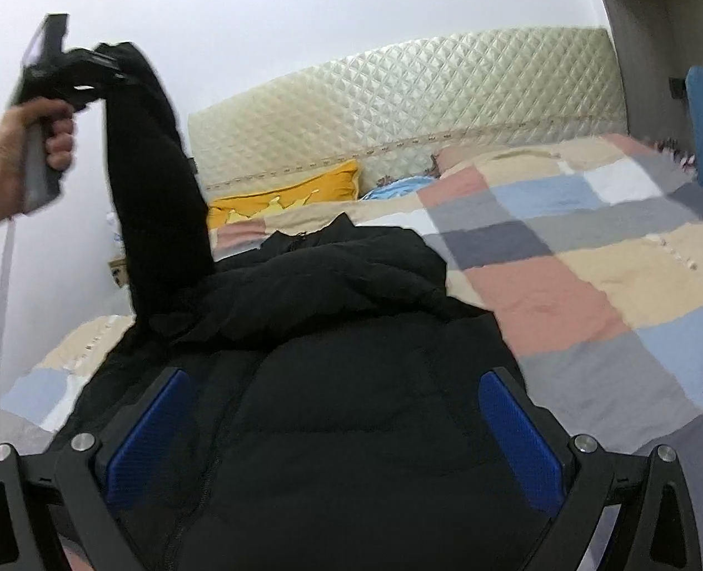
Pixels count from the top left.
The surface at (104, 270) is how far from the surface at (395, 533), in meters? 1.64 meters
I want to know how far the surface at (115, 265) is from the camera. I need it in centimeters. 130 centimeters
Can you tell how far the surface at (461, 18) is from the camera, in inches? 36 inches
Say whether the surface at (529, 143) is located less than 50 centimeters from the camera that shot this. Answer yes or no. no
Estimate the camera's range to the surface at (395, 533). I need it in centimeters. 18 centimeters
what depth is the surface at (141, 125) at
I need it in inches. 13 inches
